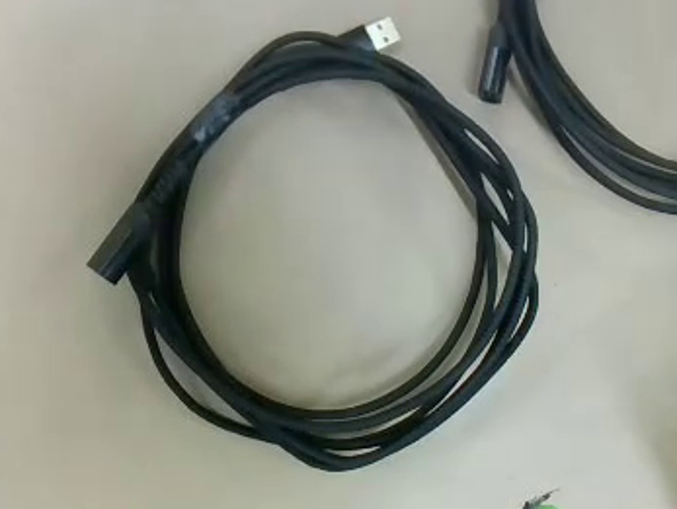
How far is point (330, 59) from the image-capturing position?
0.287 metres

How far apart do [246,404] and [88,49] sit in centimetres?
17.3

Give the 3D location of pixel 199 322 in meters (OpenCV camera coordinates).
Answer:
(-0.059, 0.028, 0.294)

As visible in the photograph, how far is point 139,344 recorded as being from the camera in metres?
0.293

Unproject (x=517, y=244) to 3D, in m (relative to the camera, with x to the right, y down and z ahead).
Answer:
(0.068, -0.004, 0.264)

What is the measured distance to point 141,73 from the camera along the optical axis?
0.978 feet

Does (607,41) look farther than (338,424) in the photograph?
Yes

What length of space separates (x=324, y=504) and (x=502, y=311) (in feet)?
0.372

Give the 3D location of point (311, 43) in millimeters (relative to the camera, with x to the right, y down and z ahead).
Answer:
(-11, -90, 291)

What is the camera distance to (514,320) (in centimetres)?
27.0

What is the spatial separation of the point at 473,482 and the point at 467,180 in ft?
0.432

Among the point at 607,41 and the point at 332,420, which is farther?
the point at 607,41

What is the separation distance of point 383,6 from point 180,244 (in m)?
0.138

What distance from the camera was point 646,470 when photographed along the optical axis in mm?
300

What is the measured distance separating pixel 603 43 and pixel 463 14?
0.068 metres

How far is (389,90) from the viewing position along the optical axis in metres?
0.302

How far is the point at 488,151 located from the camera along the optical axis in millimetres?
291

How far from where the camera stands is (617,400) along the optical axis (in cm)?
30.1

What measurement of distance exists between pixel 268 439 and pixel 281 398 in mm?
18

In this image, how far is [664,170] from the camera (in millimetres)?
296
